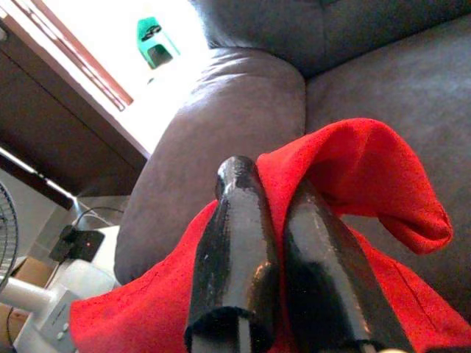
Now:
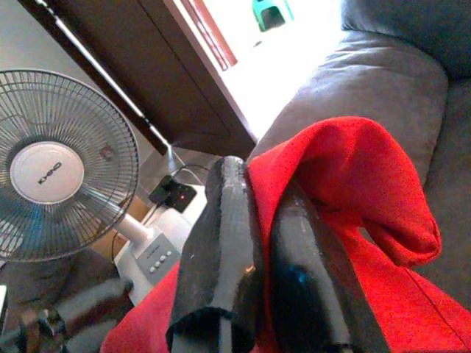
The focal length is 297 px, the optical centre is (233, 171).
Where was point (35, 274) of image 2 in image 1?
out of view
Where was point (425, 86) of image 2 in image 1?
[285, 84]
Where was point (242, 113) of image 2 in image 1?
[143, 148]
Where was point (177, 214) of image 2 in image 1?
[85, 264]
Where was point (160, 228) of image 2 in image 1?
[66, 285]
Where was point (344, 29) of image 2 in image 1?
[210, 47]
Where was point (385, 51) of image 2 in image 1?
[247, 61]
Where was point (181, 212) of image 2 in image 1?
[89, 260]
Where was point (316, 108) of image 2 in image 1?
[193, 118]
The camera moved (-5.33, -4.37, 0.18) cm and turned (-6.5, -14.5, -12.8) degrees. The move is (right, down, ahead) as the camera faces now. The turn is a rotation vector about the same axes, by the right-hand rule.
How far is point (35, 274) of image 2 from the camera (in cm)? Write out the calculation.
In image 1: out of view, so can't triangulate
Depth: about 77.3 cm
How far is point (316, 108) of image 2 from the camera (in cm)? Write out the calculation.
In image 1: (193, 118)
Lens distortion: small
Without the rotation = (193, 118) rotated by (6.5, 14.5, 12.8) degrees = (285, 83)
Shift in x = 285 - 316 = -31 px
Pixels from centre = 285 - 233 = 52 px
Depth = (focal length * move right - pixels from centre * move ahead) / shift = (297 * (-5.33) - 52 * 0.18) / (-31) = (-1583.01 - 9.36) / (-31) = -1592.37 / (-31) = 51.4 cm
